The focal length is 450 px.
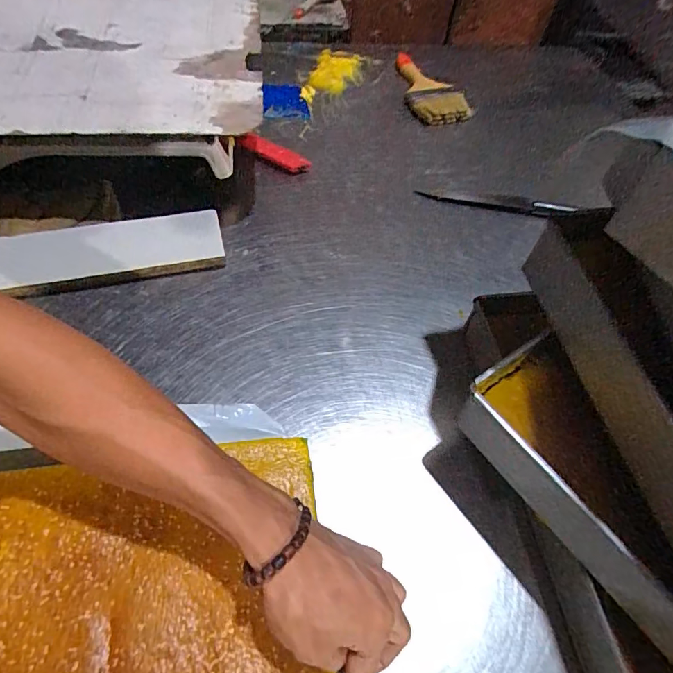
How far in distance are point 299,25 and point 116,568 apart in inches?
55.46

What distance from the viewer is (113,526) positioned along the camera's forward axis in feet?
1.157

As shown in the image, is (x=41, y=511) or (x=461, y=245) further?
(x=461, y=245)

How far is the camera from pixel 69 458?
267mm

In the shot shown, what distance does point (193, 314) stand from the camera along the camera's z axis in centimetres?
52.0

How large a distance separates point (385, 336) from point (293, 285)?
0.427 feet

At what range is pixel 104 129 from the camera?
468 millimetres

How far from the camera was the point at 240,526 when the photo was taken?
0.263 m

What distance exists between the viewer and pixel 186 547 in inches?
13.77

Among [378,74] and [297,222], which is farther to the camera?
[378,74]

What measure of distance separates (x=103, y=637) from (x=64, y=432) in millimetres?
169

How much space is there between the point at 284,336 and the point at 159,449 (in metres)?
0.259

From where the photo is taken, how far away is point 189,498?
10.43 inches

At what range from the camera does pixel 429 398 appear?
48.1 cm

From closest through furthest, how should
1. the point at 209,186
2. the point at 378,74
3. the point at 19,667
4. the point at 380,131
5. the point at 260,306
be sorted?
1. the point at 19,667
2. the point at 260,306
3. the point at 209,186
4. the point at 380,131
5. the point at 378,74

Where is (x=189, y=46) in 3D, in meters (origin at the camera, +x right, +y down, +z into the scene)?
(-0.200, -0.393, 0.607)

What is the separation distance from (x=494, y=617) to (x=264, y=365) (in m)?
0.313

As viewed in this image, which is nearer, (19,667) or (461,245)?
(19,667)

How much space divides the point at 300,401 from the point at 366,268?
207 millimetres

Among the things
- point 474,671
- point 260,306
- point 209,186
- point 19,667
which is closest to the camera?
point 19,667

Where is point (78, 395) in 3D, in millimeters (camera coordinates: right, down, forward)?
(-146, 33, 253)

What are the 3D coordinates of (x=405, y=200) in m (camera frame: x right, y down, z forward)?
(0.101, -0.198, 0.654)

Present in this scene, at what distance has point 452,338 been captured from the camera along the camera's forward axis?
0.516m
